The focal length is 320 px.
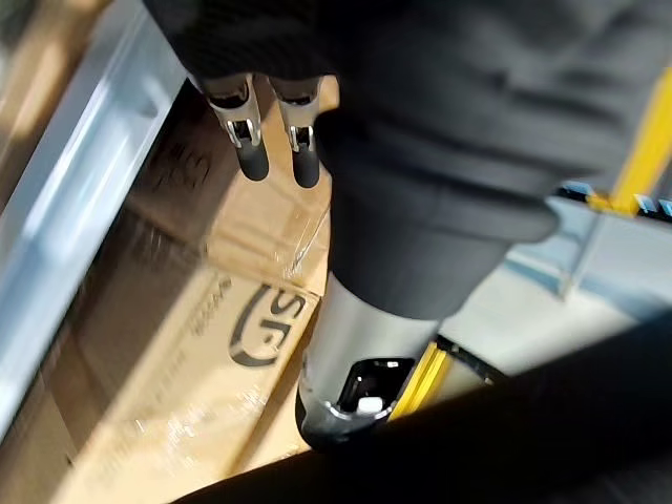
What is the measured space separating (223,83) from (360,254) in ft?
0.219

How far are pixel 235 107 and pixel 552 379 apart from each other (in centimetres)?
13.0

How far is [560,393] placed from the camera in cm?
8.1

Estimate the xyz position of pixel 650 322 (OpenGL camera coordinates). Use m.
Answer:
(0.077, -0.016, -0.079)

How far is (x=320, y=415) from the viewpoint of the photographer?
0.392 feet

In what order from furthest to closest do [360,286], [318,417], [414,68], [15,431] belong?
1. [15,431]
2. [318,417]
3. [360,286]
4. [414,68]

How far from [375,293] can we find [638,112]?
0.196 ft

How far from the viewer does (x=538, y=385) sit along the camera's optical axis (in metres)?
0.086

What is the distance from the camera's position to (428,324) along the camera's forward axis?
8.7 cm

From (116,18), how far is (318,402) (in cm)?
18.1

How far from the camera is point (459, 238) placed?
65 mm

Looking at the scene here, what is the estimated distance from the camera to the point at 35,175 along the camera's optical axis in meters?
0.141

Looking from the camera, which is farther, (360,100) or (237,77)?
(237,77)

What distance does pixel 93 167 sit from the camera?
144mm

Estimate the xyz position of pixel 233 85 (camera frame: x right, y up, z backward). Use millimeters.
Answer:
(-35, 55, -98)

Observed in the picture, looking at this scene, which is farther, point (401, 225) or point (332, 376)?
point (332, 376)

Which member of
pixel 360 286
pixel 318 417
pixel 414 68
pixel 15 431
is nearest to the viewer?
pixel 414 68

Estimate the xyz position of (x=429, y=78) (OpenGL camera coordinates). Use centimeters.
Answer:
(1.3, 2.9, -5.0)

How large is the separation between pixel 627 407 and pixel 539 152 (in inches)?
2.46

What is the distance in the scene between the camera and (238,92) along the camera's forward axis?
0.347ft

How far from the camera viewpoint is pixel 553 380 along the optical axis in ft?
0.275

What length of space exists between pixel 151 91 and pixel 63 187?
5.9cm

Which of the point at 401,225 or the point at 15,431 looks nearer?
the point at 401,225
